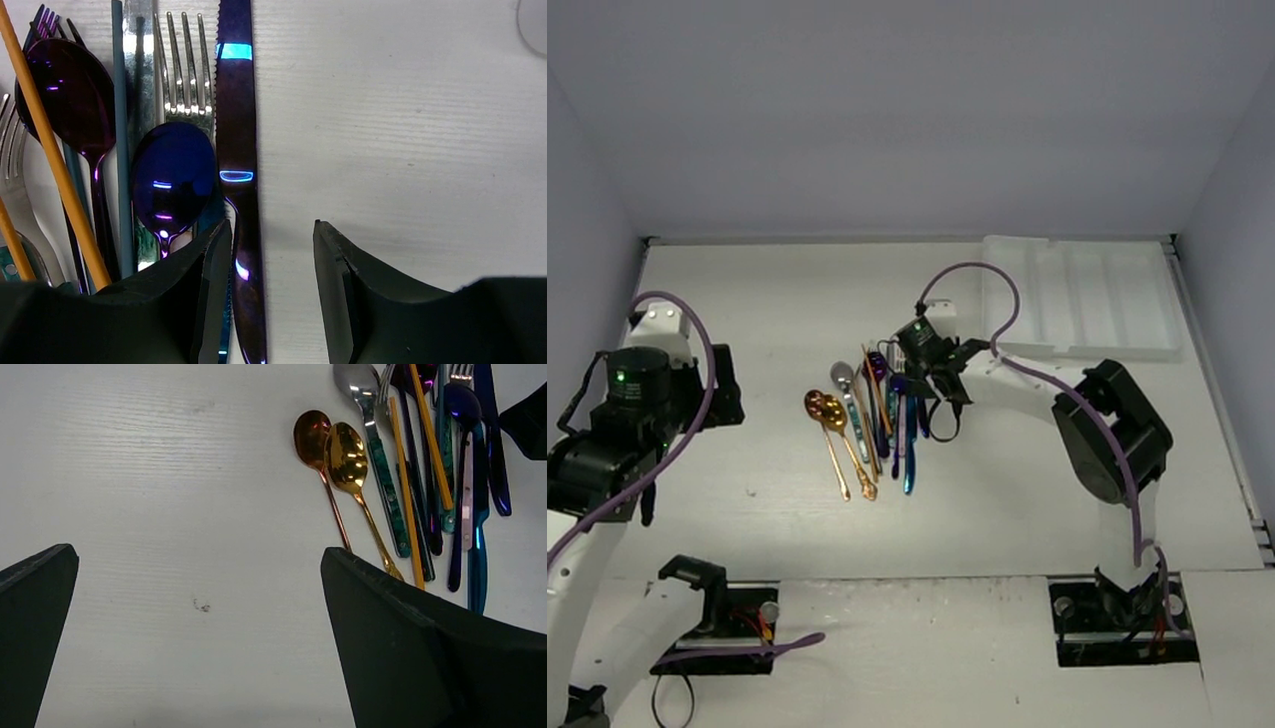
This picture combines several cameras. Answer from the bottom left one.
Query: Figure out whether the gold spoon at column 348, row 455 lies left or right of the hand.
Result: right
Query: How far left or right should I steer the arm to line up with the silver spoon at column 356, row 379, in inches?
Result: 5.6 inches right
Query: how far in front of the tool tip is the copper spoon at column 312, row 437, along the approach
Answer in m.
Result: 0.211 metres
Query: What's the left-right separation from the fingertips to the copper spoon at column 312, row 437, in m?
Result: 0.093 metres right
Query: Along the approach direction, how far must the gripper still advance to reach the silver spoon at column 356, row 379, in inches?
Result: 10.8 inches
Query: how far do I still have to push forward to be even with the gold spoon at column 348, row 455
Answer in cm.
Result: 19.3 centimetres
